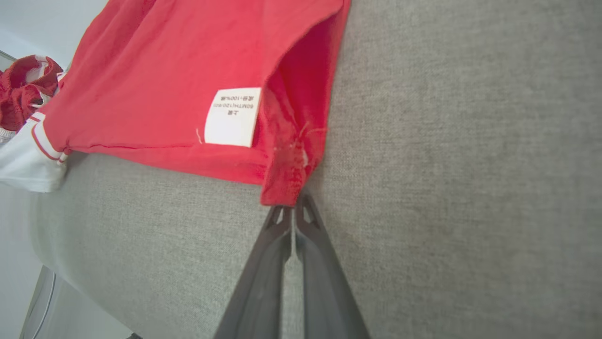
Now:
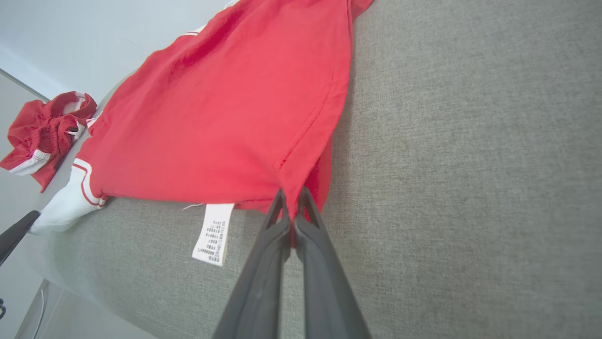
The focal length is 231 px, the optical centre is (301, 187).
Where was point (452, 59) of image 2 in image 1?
[510, 14]
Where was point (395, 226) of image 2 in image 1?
[405, 281]
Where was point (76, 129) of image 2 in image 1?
[40, 101]
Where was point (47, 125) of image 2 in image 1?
[8, 98]
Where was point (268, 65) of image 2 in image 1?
[236, 19]
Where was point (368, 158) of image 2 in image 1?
[371, 171]
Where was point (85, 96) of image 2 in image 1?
[47, 60]
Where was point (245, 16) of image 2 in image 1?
out of view
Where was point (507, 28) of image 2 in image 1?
out of view
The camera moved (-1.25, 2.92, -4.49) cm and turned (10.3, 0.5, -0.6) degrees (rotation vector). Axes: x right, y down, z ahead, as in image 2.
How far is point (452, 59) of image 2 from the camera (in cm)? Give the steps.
Match in image 1: (510, 14)
Lens distortion: too large to triangulate
Estimated depth ≈ 14.4 cm
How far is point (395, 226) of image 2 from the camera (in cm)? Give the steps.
Match in image 1: (405, 281)
Lens distortion: small
Corrected for the turn = (405, 281) rotated by (-10.3, -0.5, 0.6) degrees = (411, 335)
Parallax in y = 335 - 226 = 109 px
Pixels from centre = 335 - 187 = 148 px
Depth = (focal length * move down - pixels from centre * move ahead) / parallax = (231 * 2.92 - 148 * (-4.49)) / 109 = (674.52 - (-664.52)) / 109 = 1339.04 / 109 = 12.3 cm
